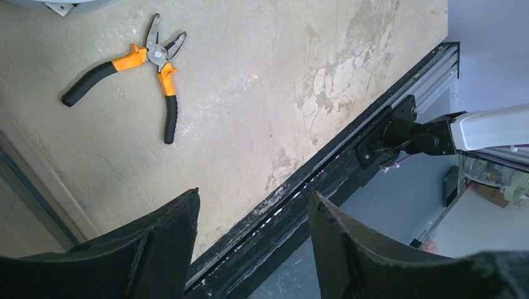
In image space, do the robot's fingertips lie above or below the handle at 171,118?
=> Below.
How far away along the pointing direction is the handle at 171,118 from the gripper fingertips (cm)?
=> About 16.0 centimetres.
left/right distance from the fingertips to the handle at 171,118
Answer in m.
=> Left: 0.106 metres.
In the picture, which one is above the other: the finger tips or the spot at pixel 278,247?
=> The finger tips.
